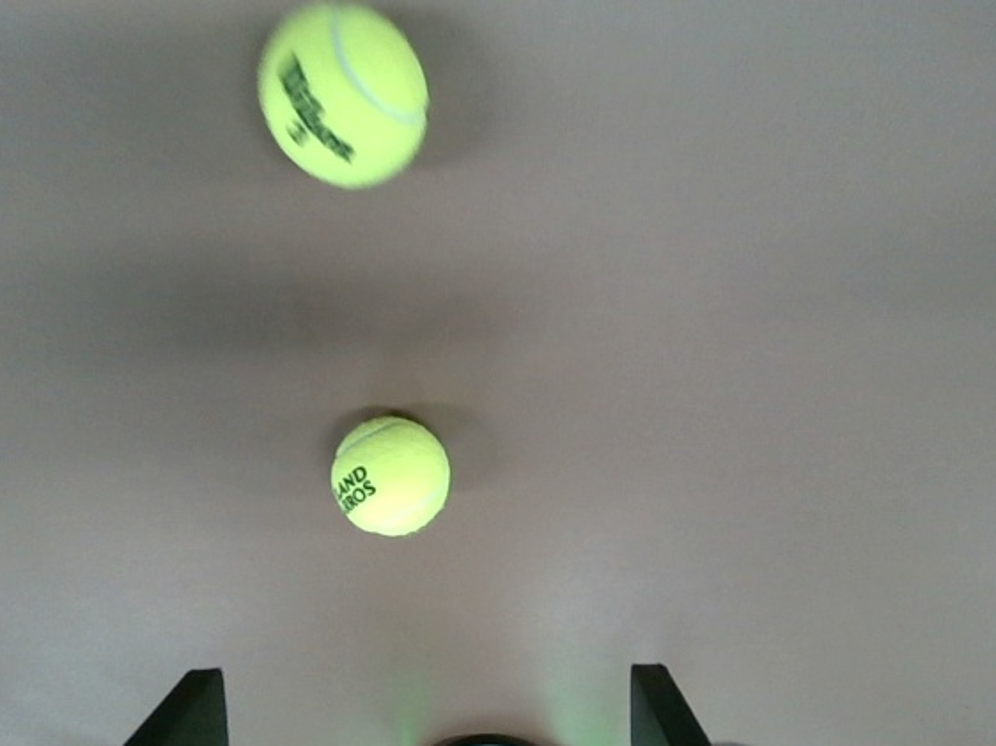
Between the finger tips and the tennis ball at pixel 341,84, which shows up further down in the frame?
The finger tips are further down in the frame.
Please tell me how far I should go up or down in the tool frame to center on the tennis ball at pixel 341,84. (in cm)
Move 17.8 cm up.
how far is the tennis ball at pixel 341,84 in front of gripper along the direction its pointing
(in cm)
Close to 11.6 cm.
